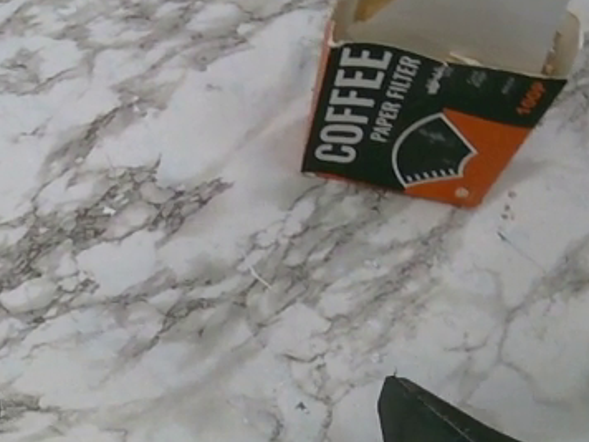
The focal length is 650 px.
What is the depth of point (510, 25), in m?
0.340
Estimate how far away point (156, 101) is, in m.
0.499
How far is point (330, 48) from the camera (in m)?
0.359
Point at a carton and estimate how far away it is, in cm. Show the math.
Pixel: (452, 45)
Edge pixels: (326, 30), (564, 81)
Apparent span = sqrt((564 - 326)^2 + (81 - 30)^2) = 243 px
Real span ≈ 13.2 cm
Depth = focal length * real span / apparent span = 650 * 13.2 / 243 = 35.3 cm
